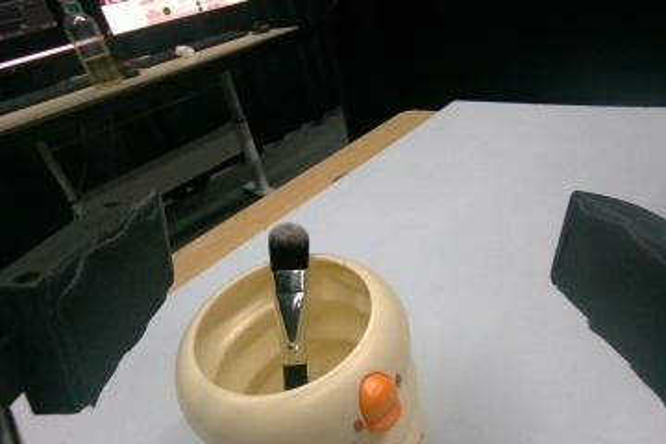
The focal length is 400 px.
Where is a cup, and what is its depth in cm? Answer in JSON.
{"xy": [356, 404], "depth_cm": 14.0}
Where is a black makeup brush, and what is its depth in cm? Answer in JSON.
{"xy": [287, 243], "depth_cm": 20.0}
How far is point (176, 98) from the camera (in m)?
1.649
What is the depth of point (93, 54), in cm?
107.6
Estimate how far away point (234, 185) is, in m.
2.145
